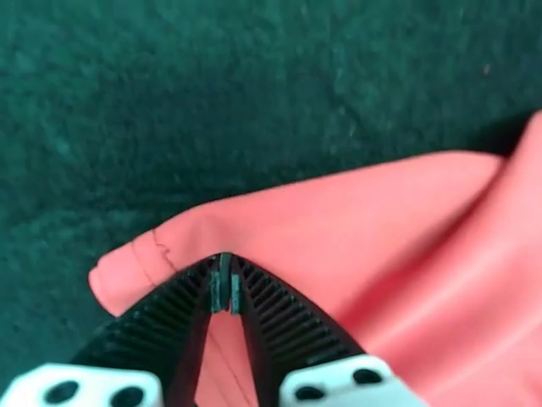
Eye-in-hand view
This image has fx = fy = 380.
Input: Could you estimate how far the spot at pixel <192, 249> is from the camera?
A) 248mm B) 66mm C) 128mm
Output: C) 128mm
Input: Along the viewing direction, how far away is the spot at pixel <401, 307>?
A) 76mm B) 139mm
Output: B) 139mm
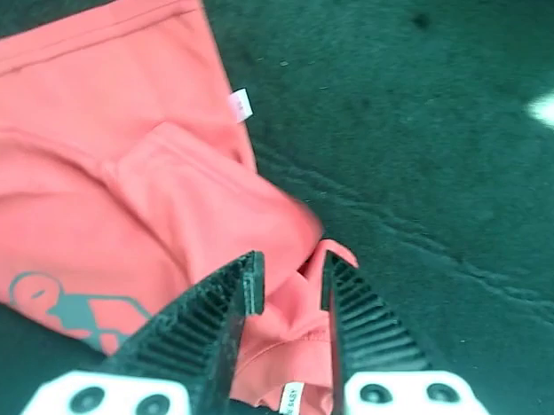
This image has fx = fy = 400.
Input: Could you estimate how far the spot at pixel <364, 390> is from the camera?
A) 77mm B) 155mm
Output: A) 77mm
Input: Along the viewing direction, how far away is the spot at pixel <144, 58>?
A) 236mm B) 54mm C) 493mm D) 113mm
Output: A) 236mm
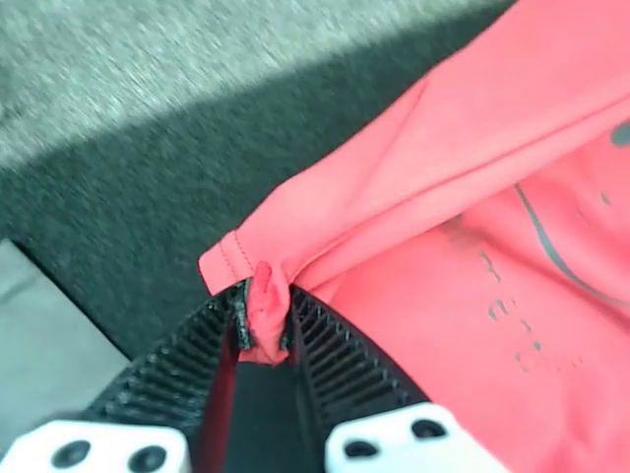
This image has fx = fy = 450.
Input: Could you estimate how far the spot at pixel <261, 452> is from the camera?
A) 123mm B) 215mm
Output: B) 215mm
Input: Along the viewing direction, how far away is the spot at pixel <246, 95>?
A) 918mm B) 172mm C) 301mm D) 526mm
Output: B) 172mm
